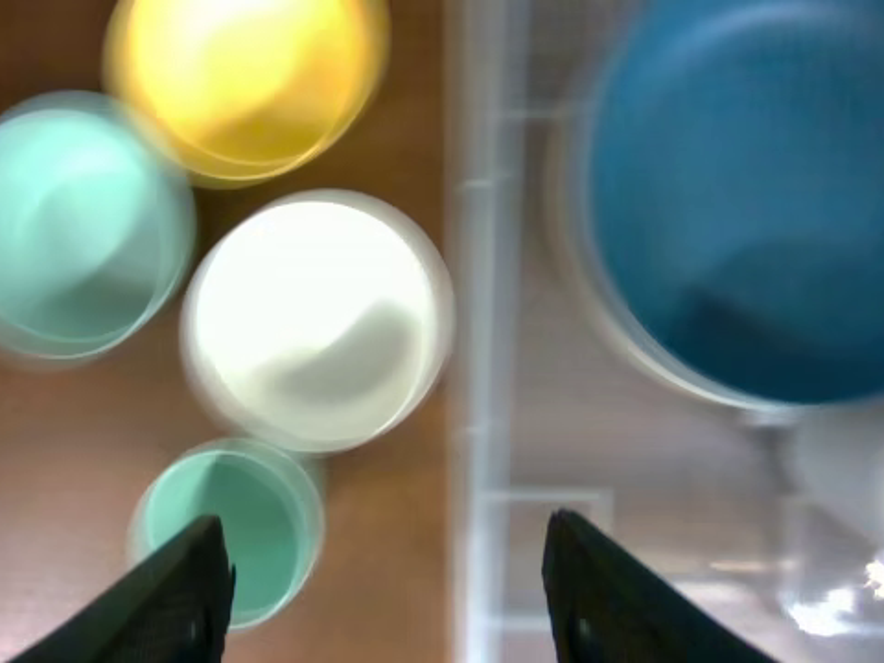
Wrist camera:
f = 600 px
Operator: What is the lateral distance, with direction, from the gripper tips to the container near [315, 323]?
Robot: 4.3 centimeters to the left
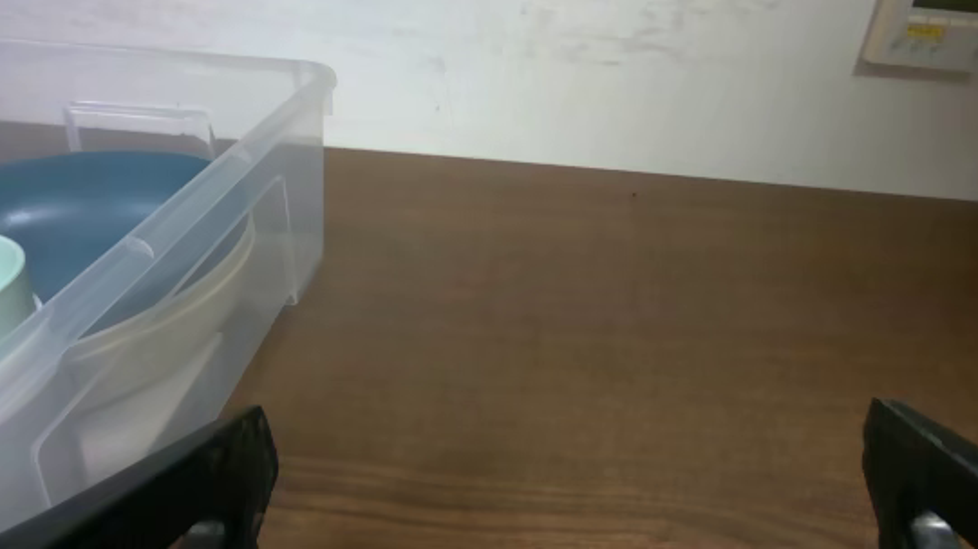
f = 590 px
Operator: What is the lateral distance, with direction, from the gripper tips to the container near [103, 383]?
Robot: 14.7 centimeters to the left
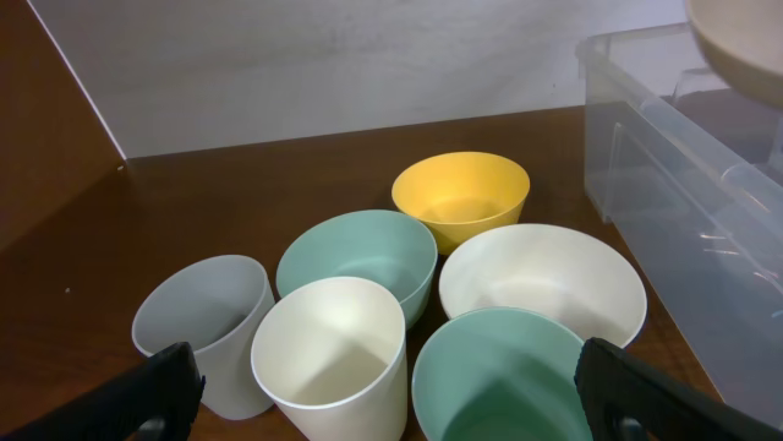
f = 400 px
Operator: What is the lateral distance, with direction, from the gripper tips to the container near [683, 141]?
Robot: 14.2 centimeters to the right
